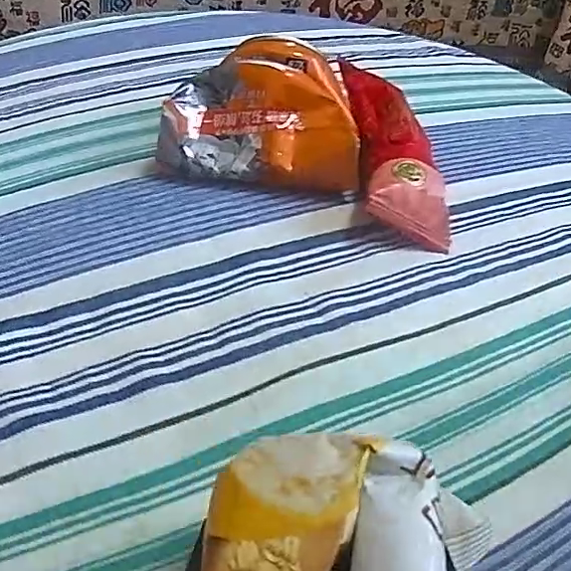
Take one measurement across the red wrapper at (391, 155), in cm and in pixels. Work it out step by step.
Physical size ≈ 2.9 cm
Endpoints: (361, 161), (431, 148)
Size in the image = sqrt((431 - 361)^2 + (161 - 148)^2) = 71 px
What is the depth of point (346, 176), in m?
0.241
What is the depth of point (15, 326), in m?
0.187
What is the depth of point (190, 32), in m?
0.359
